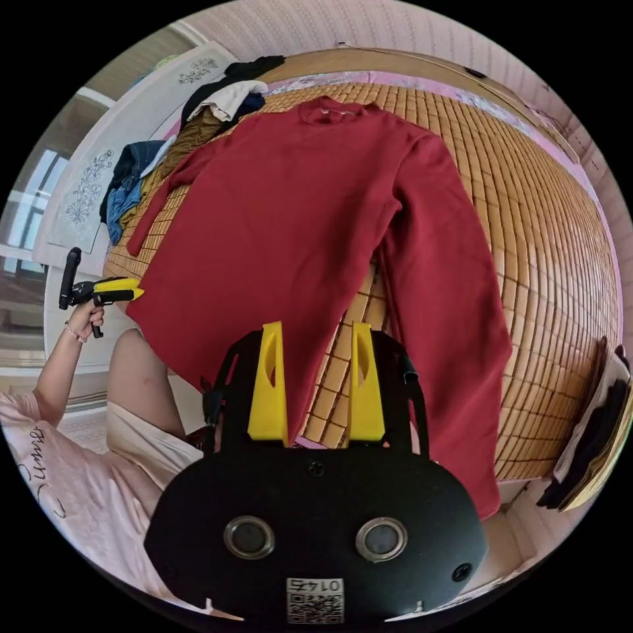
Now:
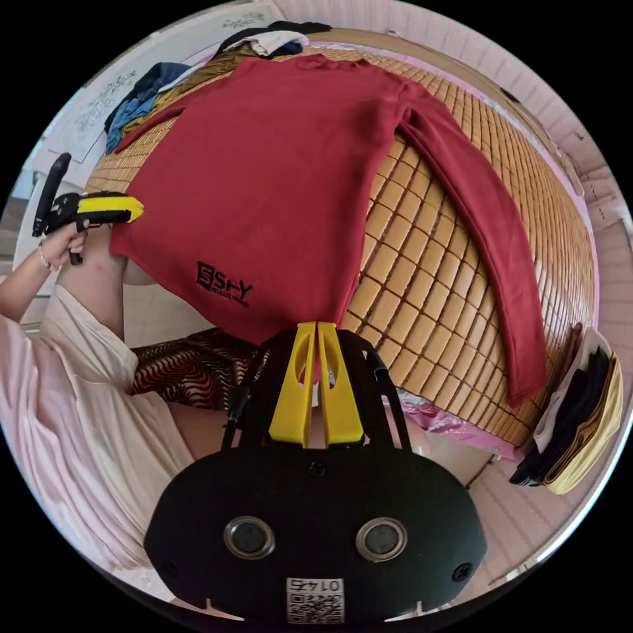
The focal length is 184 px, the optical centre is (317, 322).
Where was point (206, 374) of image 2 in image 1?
hidden
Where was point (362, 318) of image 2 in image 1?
hidden
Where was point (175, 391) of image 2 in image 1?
hidden
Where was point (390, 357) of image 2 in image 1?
hidden
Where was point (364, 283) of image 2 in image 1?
hidden
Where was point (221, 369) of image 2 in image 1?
hidden
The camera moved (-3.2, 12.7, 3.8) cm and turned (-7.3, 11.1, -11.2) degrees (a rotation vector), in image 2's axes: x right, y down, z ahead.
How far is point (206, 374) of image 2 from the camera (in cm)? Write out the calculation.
In image 1: hidden, so can't triangulate
Estimated depth ≈ 33.0 cm
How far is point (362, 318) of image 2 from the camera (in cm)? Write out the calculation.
In image 1: hidden, so can't triangulate
Estimated depth ≈ 17.7 cm
